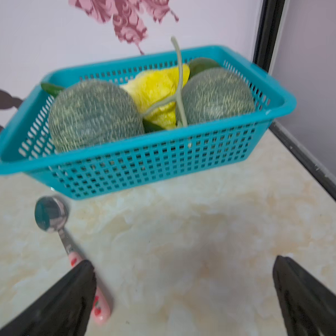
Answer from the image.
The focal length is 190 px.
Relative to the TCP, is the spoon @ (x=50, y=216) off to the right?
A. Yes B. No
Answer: B
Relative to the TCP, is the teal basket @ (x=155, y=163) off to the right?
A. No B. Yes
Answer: A
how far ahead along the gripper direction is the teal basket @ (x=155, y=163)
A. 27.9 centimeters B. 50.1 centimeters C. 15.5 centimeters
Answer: C
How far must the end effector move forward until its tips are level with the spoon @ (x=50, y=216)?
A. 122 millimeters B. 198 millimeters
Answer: A
